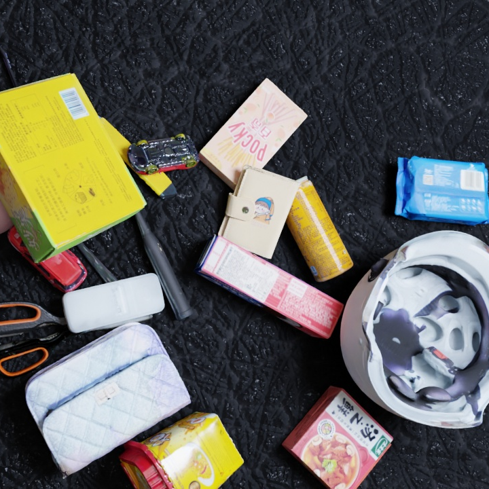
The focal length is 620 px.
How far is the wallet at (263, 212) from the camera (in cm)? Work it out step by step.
Edges: (272, 172), (243, 248)
Physical size ≈ 11.4 cm
Apparent size = √((272 - 243)² + (248 - 172)²) = 81 px
Distance = focal length · physical size / apparent size = 620 · 11.4 / 81 = 87.3 cm
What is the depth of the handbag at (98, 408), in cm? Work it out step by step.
Edges: (39, 431), (170, 358)
Physical size ≈ 19.4 cm
Apparent size = √((170 - 39)² + (431 - 358)²) = 150 px
Distance = focal length · physical size / apparent size = 620 · 19.4 / 150 = 80.2 cm
